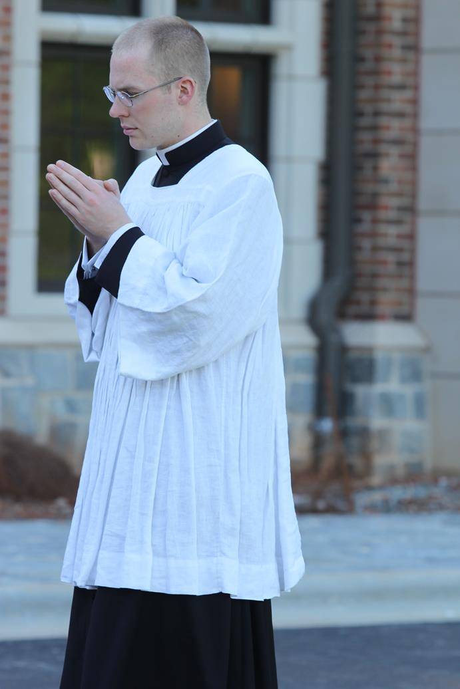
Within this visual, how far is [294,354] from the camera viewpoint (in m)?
18.7

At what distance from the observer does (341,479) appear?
720 inches

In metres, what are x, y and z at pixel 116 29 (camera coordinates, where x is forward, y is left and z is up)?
(17.78, 0.75, 2.08)

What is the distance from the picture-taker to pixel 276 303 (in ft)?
21.7

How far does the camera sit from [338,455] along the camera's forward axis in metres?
18.0

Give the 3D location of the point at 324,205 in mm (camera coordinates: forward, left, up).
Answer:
(19062, -669, 987)

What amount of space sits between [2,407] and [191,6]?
11.0 feet

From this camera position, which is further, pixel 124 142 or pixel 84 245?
pixel 124 142

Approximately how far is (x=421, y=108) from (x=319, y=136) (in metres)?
0.76

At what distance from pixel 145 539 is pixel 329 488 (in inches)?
463

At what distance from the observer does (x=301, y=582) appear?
1262 cm

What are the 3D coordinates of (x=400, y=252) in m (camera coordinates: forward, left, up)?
(18.94, -1.20, 0.65)

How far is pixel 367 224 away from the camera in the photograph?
18844 mm

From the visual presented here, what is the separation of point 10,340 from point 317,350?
8.45 feet

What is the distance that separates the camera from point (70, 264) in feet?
60.7

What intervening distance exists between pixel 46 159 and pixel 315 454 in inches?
109

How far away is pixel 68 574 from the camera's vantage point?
655 centimetres

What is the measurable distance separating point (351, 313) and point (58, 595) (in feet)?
23.6

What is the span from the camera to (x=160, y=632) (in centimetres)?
634

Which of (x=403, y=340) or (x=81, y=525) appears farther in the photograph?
(x=403, y=340)

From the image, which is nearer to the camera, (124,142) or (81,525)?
(81,525)
